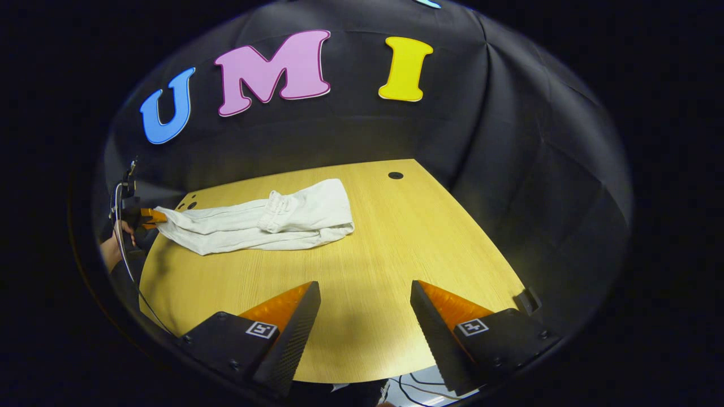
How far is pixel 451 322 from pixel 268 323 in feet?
0.346

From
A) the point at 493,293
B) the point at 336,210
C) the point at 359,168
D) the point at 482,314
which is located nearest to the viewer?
the point at 482,314

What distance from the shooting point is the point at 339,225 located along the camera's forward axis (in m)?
0.420

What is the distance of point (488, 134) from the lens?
572 millimetres

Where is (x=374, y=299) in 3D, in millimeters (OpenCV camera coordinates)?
(21, 185, 284)

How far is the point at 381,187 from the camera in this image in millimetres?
586

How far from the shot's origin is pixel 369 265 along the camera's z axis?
0.348 metres

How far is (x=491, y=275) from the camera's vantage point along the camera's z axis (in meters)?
0.294

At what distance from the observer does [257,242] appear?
0.387m

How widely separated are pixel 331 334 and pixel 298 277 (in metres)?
0.146

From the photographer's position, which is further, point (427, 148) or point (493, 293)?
point (427, 148)

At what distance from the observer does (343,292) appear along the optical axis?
298 mm

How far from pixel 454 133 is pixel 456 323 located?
0.787m

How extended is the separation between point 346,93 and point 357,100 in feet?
0.160

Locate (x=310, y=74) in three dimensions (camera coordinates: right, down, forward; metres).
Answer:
(-0.152, -0.441, 0.372)

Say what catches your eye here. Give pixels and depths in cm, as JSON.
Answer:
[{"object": "wooden table", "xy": [362, 271], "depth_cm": 33.7}]

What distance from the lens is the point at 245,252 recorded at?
36.6 centimetres

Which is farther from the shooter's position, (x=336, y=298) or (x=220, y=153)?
(x=220, y=153)
